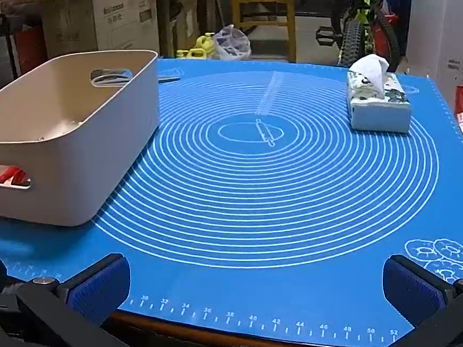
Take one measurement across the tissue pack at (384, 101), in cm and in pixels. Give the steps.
Actual size ≈ 9.6 cm
Opposite edges: (347, 100), (409, 103)
Size in the image = √((409 − 347)² + (103 − 100)²) = 62 px
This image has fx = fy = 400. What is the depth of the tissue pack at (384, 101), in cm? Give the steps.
Depth = focal length × actual size ÷ size in the image = 400 × 9.6 ÷ 62 = 61.9 cm
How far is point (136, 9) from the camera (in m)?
1.309
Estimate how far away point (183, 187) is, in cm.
48.1
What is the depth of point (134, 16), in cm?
130.6
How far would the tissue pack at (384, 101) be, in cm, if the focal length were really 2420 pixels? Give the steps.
Depth = focal length × actual size ÷ size in the image = 2420 × 9.6 ÷ 62 = 374.7 cm
